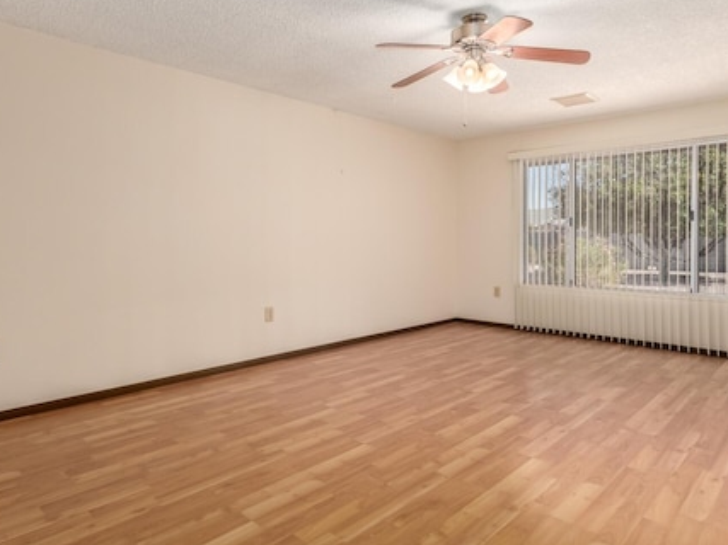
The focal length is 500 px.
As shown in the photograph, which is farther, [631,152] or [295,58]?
[631,152]

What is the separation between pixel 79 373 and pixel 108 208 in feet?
3.77

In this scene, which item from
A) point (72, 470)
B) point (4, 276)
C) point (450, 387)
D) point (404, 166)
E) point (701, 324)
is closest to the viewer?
point (72, 470)

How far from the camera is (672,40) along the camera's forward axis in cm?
314

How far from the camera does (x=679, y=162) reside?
4.77 meters

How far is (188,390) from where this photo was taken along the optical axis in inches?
148

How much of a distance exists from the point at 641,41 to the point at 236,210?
3.28 meters

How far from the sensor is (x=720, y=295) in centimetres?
466

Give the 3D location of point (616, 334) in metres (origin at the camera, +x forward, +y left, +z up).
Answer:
(5.29, -2.65, -0.64)

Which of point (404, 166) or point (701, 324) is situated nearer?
point (701, 324)

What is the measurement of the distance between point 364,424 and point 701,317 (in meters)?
3.64

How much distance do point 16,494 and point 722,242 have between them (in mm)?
5495

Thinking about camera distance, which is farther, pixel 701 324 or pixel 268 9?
pixel 701 324

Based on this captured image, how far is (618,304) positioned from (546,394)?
2.22 meters

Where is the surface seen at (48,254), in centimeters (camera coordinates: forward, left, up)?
(331, 207, 12)

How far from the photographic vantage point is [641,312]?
510 cm

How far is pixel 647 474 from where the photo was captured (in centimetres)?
241

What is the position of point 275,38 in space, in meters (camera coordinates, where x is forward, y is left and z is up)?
(3.19, 0.58, 1.53)

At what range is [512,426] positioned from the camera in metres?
3.01

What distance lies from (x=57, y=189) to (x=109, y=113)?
66 centimetres

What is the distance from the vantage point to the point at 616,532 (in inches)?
77.0

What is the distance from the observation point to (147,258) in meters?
3.78

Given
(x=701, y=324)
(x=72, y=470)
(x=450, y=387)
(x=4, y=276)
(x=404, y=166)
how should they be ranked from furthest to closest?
(x=404, y=166), (x=701, y=324), (x=450, y=387), (x=4, y=276), (x=72, y=470)
